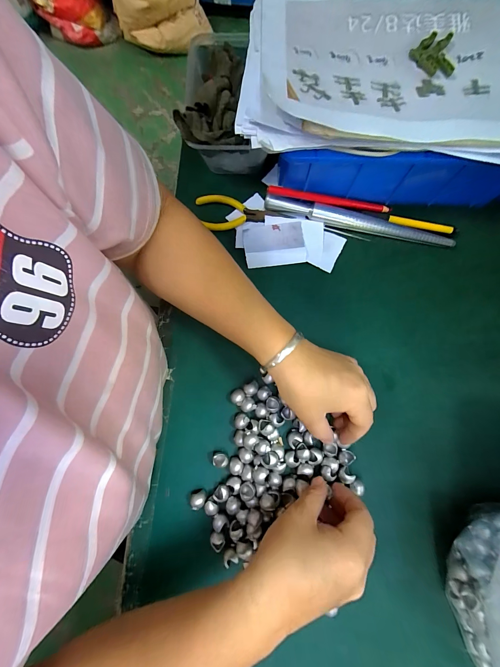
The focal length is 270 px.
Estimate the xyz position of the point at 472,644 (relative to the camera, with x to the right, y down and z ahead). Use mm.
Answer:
(213, 297, 257)

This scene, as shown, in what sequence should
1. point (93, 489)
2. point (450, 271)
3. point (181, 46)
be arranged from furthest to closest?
point (181, 46), point (450, 271), point (93, 489)

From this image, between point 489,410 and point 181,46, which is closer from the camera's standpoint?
point 489,410

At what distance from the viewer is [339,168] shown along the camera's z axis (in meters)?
0.288

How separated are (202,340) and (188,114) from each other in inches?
10.10

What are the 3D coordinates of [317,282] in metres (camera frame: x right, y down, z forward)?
(0.085, -0.064, 0.335)

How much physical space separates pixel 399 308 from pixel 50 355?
0.359 metres

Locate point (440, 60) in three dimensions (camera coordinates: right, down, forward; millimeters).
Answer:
(186, -266, 262)

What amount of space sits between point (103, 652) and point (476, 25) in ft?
2.106

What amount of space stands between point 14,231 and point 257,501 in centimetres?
29.6

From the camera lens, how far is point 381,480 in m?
0.295

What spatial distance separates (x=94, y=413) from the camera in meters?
0.191

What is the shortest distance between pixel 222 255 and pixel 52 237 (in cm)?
14.1

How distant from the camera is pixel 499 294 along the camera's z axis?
0.347 meters

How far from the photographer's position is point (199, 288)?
0.816 feet

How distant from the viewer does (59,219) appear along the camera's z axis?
144mm

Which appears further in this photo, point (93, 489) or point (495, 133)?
point (495, 133)

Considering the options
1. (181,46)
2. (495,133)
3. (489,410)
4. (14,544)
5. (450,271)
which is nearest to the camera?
(14,544)

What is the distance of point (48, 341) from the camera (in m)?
0.153

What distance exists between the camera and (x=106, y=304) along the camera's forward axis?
185 millimetres

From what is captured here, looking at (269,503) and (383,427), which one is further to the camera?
(383,427)

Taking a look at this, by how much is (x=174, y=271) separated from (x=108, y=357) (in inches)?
3.81

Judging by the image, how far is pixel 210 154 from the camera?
0.328 meters
